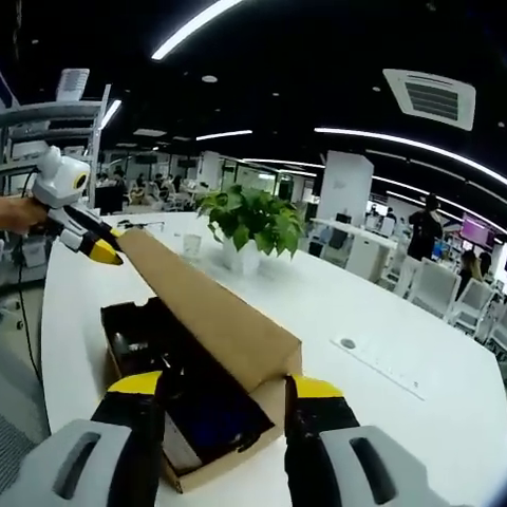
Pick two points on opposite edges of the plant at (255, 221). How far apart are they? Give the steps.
True span ≈ 35.4 cm
Endpoints: (198, 207), (302, 234)
Span in pixels = √((302 − 198)² + (234 − 207)²) = 107 px
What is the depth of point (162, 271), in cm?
19.7
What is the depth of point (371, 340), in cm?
47.3
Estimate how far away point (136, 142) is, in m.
5.280
